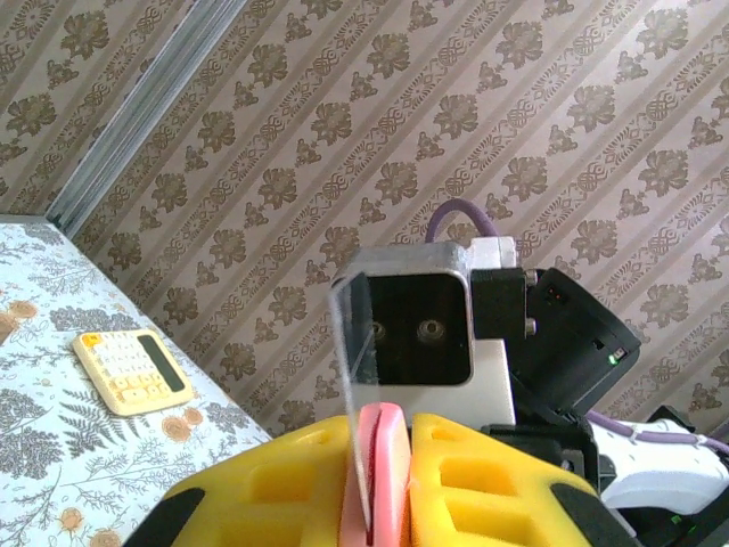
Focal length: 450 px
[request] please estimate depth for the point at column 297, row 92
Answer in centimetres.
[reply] Approximately 70.9 centimetres.
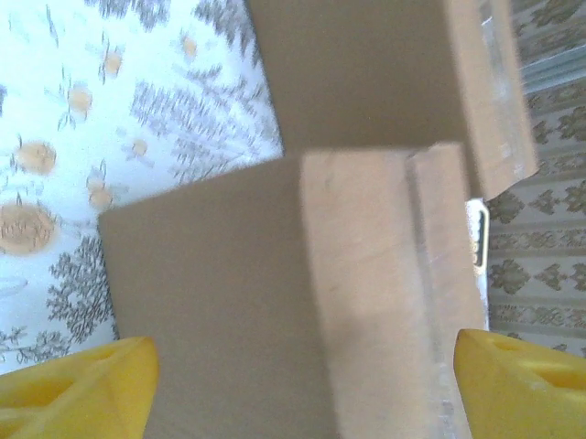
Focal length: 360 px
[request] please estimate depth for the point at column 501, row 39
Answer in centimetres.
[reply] Approximately 26.4 centimetres.
